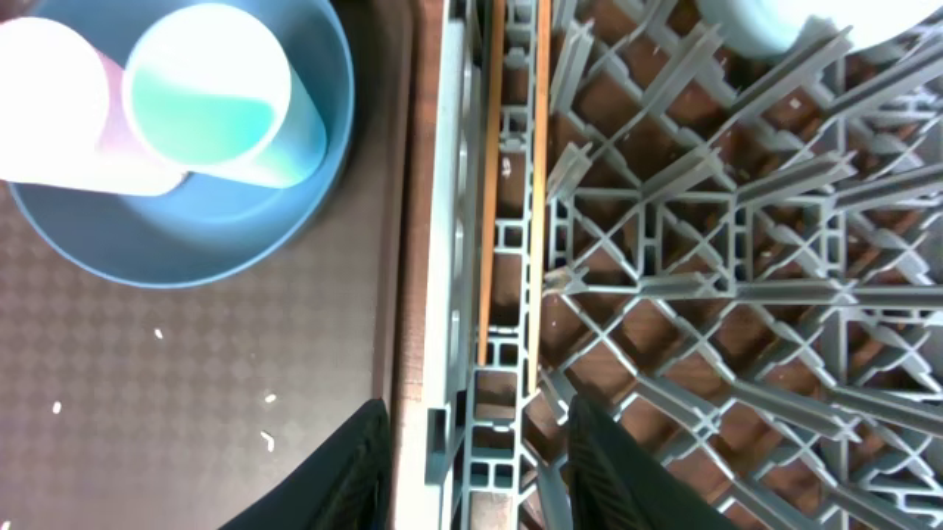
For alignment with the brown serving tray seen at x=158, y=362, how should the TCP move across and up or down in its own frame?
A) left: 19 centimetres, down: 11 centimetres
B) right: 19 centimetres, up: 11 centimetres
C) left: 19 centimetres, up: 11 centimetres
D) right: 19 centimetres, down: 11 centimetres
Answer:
A) left: 19 centimetres, down: 11 centimetres
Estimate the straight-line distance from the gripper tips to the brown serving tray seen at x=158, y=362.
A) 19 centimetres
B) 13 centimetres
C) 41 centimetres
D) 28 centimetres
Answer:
D) 28 centimetres
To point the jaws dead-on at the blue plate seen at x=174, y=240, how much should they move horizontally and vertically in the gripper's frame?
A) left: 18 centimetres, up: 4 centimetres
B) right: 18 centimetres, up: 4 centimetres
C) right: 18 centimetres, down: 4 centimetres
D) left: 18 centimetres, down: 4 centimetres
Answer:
D) left: 18 centimetres, down: 4 centimetres
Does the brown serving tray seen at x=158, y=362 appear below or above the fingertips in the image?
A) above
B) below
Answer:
A) above
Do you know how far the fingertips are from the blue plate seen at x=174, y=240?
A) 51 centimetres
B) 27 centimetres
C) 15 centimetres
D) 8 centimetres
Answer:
B) 27 centimetres
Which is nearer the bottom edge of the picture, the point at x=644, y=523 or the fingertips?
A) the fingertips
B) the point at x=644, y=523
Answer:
B) the point at x=644, y=523
